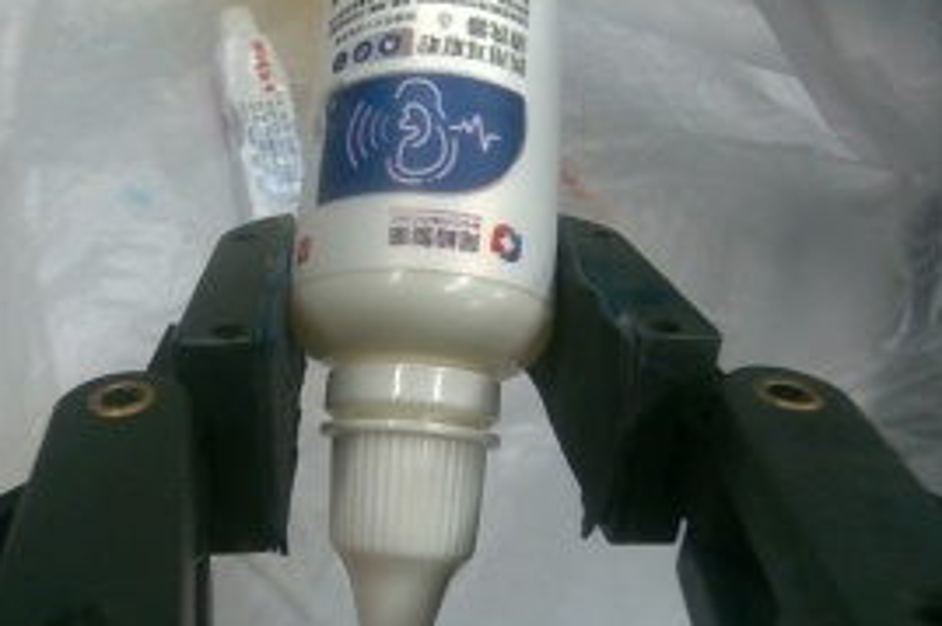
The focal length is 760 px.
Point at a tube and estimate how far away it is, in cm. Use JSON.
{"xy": [257, 127], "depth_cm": 24.4}
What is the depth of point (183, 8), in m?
0.279
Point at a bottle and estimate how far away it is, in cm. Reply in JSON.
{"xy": [428, 173], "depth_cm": 8.6}
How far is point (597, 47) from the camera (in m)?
0.317
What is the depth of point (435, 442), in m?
0.090
